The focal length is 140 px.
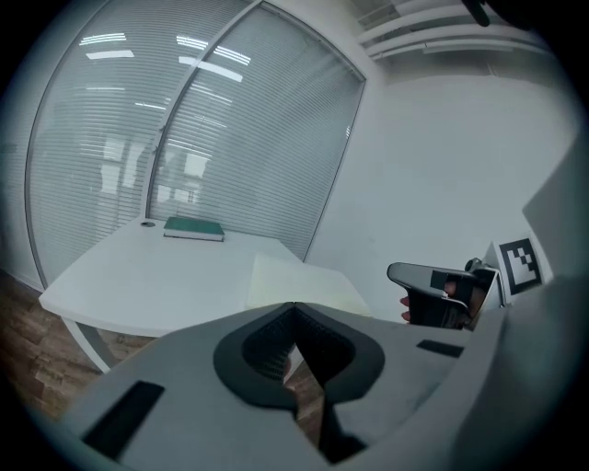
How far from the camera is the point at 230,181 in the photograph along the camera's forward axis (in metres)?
0.676

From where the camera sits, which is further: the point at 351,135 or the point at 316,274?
the point at 351,135

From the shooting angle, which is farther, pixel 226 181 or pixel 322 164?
pixel 322 164

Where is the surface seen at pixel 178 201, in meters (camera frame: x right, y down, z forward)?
(-0.594, -0.172, 0.576)

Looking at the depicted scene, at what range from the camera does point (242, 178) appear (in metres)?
0.699

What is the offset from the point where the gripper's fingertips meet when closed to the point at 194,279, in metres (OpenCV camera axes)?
(-0.281, 0.068, 0.212)

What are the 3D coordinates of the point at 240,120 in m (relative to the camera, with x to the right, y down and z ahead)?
(-0.281, -0.598, 0.575)

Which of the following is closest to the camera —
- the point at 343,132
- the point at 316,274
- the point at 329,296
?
the point at 329,296

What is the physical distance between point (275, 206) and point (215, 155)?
441mm

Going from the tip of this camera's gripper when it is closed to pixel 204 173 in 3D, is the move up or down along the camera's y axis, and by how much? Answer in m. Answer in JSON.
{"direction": "up", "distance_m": 0.364}

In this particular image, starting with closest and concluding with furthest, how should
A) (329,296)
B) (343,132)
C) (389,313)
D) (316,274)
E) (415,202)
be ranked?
(329,296) < (316,274) < (415,202) < (389,313) < (343,132)

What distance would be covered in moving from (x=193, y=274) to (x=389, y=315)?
1.145m

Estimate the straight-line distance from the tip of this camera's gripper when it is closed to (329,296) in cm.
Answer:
28.1

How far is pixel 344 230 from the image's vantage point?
1022 millimetres

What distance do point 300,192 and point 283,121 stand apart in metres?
0.450

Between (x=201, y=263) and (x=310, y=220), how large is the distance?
0.780m

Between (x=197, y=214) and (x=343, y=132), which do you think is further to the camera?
(x=343, y=132)

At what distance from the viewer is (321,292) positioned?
35.7 centimetres

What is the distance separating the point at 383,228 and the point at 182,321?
107.7 cm

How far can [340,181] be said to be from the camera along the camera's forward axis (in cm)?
100.2

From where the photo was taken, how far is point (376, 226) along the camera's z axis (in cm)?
88.6

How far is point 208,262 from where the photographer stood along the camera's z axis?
41.6cm

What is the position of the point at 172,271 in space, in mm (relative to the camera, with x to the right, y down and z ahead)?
(-338, 103, 305)

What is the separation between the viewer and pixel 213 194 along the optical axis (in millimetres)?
658

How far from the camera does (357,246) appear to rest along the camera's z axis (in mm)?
975

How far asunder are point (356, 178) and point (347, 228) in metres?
0.390

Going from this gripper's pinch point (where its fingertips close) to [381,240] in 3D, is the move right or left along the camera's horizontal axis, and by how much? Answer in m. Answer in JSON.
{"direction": "right", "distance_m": 0.590}
